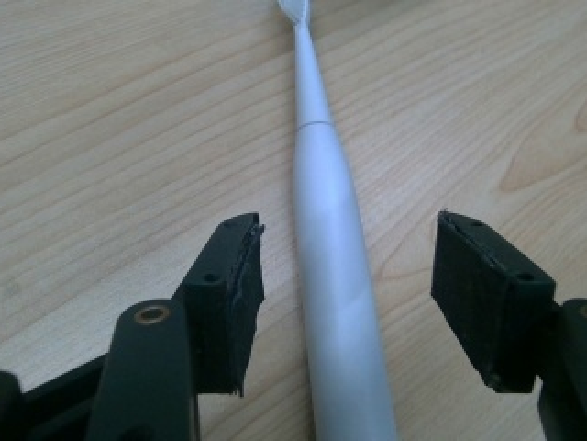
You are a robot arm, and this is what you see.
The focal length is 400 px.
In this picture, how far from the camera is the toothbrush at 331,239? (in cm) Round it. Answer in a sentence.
The depth of the toothbrush at 331,239 is 14 cm.
